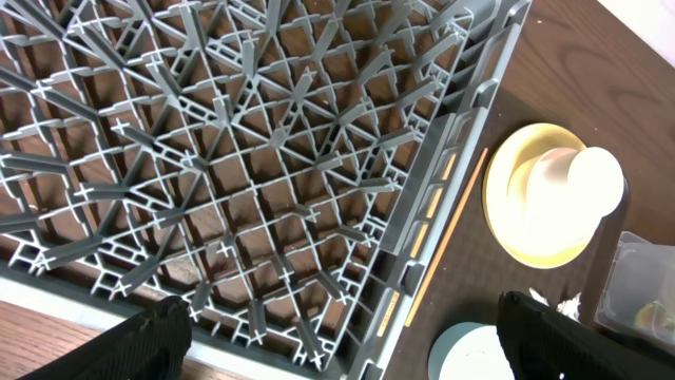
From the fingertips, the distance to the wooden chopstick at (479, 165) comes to 0.38 m.
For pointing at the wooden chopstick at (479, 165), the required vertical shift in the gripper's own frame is down.
